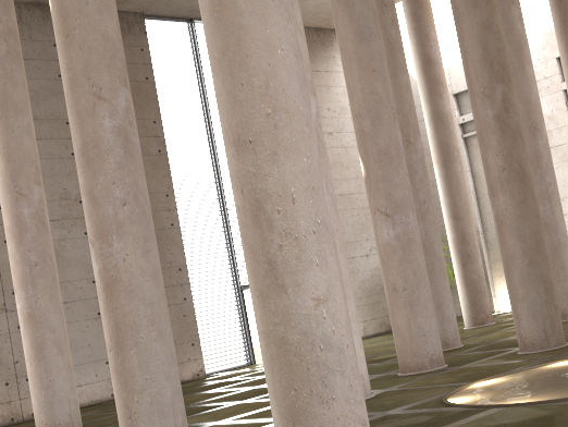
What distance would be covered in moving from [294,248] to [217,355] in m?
20.4

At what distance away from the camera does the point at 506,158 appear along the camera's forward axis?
52.9 ft

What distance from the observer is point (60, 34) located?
12170 mm

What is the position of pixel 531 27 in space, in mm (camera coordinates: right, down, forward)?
(7641, -5744, 29227)

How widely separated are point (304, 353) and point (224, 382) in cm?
1575

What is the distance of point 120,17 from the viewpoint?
27.7 meters

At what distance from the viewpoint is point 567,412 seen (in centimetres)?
945

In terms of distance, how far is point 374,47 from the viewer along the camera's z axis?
16.9 meters

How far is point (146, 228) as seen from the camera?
12.0 m

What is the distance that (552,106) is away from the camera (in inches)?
1137

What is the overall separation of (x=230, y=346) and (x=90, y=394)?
474 cm

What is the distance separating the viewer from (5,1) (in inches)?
739

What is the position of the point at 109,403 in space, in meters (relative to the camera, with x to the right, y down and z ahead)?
(-4.21, 4.62, 24.05)

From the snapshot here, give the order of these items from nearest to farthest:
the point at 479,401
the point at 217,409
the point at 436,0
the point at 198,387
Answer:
the point at 479,401 → the point at 217,409 → the point at 198,387 → the point at 436,0

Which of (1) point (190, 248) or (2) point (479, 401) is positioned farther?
(1) point (190, 248)

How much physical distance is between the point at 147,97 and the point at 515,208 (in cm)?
1437

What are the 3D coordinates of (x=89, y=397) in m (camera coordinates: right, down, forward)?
(-4.85, 4.61, 24.95)

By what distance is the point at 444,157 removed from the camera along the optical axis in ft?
84.9

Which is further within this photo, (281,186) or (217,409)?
(217,409)

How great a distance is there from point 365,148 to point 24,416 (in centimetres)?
1191

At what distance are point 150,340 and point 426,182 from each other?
395 inches

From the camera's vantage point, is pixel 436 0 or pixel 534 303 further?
pixel 436 0

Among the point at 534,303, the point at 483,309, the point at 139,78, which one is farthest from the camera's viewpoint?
the point at 139,78
